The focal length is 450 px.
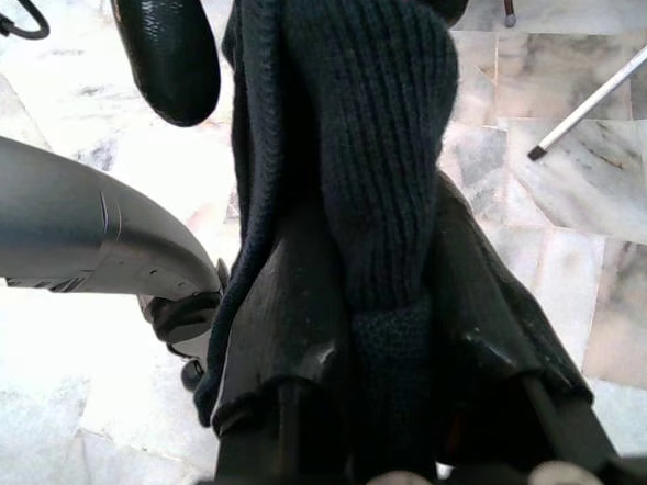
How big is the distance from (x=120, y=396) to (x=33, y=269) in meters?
0.651

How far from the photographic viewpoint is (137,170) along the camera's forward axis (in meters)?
1.009

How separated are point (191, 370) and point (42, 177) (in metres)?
0.607

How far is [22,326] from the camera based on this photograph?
88.0 cm

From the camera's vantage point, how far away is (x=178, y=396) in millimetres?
816

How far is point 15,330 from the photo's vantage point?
876mm

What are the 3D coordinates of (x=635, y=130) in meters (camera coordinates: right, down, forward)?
(0.760, -0.274, 1.069)

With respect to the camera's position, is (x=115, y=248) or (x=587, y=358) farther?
(x=587, y=358)

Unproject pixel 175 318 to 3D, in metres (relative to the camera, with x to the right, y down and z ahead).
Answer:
(-0.136, 0.070, 0.406)

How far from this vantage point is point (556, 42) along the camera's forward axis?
1.206 meters

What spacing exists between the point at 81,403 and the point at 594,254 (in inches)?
41.74

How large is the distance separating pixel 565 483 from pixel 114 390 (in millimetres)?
906

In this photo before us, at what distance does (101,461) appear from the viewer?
0.772 m

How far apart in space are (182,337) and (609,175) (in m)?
1.012

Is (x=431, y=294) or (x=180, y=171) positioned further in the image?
(x=180, y=171)

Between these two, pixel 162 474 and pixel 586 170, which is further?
pixel 586 170

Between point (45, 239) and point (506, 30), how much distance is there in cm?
132.5

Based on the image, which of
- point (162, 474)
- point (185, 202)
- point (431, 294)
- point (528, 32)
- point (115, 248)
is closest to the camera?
point (431, 294)

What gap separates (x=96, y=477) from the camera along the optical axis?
2.494 feet

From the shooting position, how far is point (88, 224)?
273 mm

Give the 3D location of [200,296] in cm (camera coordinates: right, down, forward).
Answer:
(-11.5, 5.1, 41.5)

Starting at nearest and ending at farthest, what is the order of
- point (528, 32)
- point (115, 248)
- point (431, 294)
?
point (431, 294), point (115, 248), point (528, 32)

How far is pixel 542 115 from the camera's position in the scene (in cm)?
108.9
